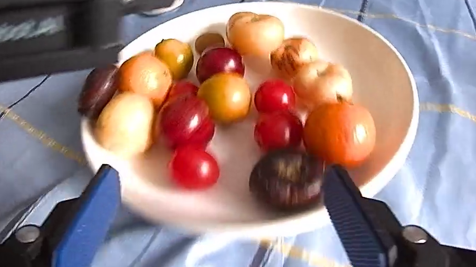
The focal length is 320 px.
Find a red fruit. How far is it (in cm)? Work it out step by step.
Location: (194, 168)
Edges: (168, 167), (218, 167)
Apparent span = 218 - 168 = 50 px
True span ≈ 3.0 cm
Depth = focal length * true span / apparent span = 320 * 3.0 / 50 = 19.2 cm
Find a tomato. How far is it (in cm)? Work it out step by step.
Location: (273, 97)
Edges: (254, 96), (295, 94)
Apparent span = sqrt((295 - 254)^2 + (96 - 94)^2) = 41 px
True span ≈ 3.0 cm
Depth = focal length * true span / apparent span = 320 * 3.0 / 41 = 23.4 cm
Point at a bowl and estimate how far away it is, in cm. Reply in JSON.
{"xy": [384, 87], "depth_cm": 23.0}
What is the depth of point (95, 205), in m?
0.09
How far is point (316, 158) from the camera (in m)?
0.18
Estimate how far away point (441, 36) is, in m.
0.32
